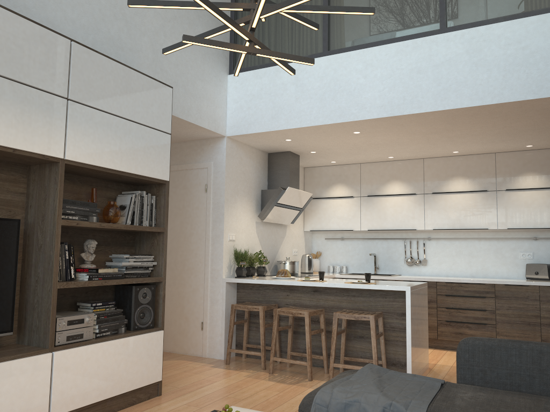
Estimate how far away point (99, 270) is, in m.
3.387
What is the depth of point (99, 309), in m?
3.425
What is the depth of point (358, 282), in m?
4.519
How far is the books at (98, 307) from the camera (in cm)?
343.8
